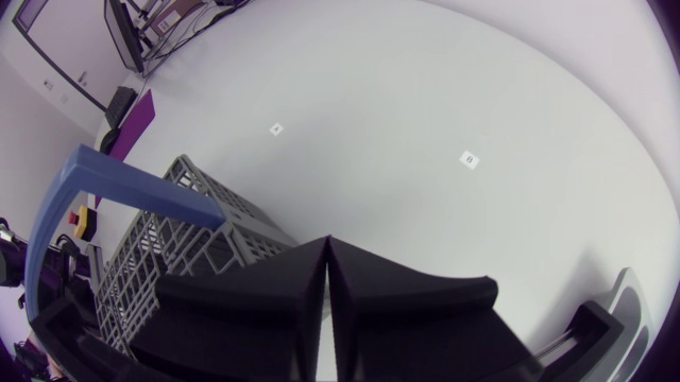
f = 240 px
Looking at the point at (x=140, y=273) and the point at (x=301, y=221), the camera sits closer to the point at (x=140, y=273).
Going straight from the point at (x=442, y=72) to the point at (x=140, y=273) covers 0.385 metres.
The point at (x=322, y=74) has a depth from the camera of 0.327 metres.
